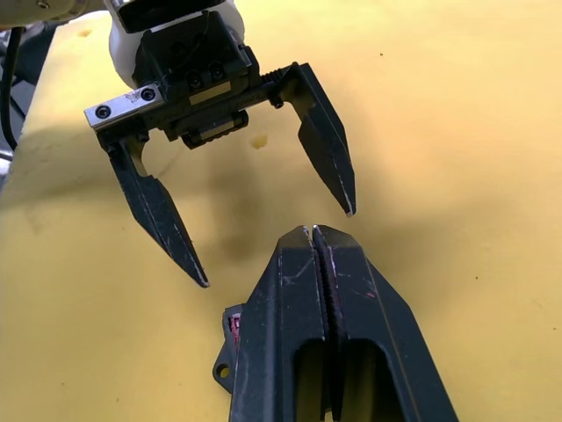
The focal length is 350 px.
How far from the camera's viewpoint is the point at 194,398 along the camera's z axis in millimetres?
142

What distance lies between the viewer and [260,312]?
6.4 cm

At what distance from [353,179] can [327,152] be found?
0.058ft

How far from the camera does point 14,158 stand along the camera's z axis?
10.13 inches

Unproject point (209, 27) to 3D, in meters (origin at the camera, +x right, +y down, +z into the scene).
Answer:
(-0.029, -0.075, 0.141)

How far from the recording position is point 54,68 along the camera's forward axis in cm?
33.0

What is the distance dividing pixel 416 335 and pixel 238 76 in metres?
0.125

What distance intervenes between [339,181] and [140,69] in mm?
105

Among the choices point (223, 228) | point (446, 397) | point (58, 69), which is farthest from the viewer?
point (58, 69)

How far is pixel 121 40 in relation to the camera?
154 millimetres

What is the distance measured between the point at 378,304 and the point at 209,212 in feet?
0.490

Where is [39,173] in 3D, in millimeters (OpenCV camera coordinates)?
(-173, -25, 244)

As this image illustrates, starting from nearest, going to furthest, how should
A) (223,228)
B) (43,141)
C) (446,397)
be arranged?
(446,397) → (223,228) → (43,141)

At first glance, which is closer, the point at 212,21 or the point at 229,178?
the point at 212,21

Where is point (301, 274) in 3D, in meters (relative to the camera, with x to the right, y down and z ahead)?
(0.004, 0.014, 0.070)

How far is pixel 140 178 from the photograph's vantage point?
0.147 meters

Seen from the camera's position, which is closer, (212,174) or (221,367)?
(221,367)

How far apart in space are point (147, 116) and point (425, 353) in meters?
0.139

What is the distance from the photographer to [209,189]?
211mm

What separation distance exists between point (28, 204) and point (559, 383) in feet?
0.982

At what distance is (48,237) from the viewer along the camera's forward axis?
207 millimetres

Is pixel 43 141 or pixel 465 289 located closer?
pixel 465 289

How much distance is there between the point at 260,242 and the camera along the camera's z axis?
184 millimetres
